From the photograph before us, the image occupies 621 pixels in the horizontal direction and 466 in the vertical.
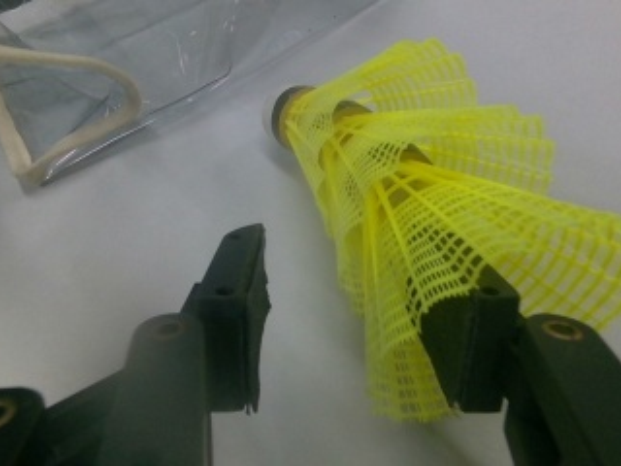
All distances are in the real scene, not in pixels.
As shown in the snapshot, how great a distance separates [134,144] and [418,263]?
0.174 m

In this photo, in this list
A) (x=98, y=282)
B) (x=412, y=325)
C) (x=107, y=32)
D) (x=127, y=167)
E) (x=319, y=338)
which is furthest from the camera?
(x=107, y=32)

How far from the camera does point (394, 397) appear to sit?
10.9 centimetres

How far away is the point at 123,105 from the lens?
20.7 cm

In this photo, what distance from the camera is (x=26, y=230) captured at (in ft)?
0.608

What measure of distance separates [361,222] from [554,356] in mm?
45

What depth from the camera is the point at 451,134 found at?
4.37 inches

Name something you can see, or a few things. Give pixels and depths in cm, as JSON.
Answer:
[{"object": "yellow shuttlecock", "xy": [443, 214], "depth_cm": 8.4}]

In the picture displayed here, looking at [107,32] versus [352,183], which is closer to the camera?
[352,183]

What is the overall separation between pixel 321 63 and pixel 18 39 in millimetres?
259

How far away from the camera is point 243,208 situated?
0.169 metres

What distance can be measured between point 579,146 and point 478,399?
125 mm

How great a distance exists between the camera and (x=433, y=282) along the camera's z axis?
0.254 ft

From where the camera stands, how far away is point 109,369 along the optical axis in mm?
131

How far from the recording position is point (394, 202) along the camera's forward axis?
9.1 centimetres

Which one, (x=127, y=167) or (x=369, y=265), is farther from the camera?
(x=127, y=167)

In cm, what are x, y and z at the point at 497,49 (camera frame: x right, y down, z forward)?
(8.8, -8.7, 20.0)

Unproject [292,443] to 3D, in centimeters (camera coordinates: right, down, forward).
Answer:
(-0.5, 5.7, 11.3)
